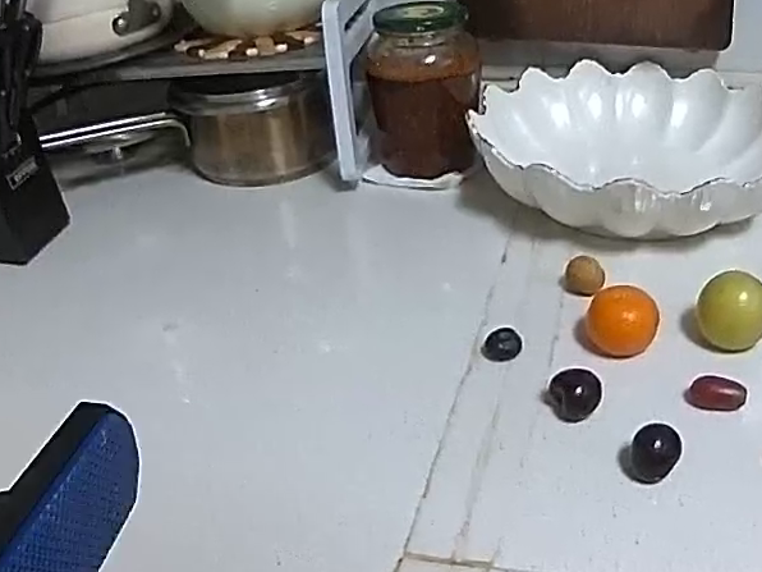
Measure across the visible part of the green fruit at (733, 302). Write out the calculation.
Real size ≈ 4.9 cm
Opposite edges: (733, 270), (733, 351)
Apparent size = 351 − 270 = 81 px
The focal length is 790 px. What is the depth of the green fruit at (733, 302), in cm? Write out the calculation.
Distance from the camera = focal length × real size / apparent size = 790 × 4.9 / 81 = 47.8 cm
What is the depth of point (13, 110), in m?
0.584
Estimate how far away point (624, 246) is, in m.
0.587
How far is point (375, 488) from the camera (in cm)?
37.9
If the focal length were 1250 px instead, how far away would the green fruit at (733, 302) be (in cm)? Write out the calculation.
Distance from the camera = focal length × real size / apparent size = 1250 × 4.9 / 81 = 75.6 cm
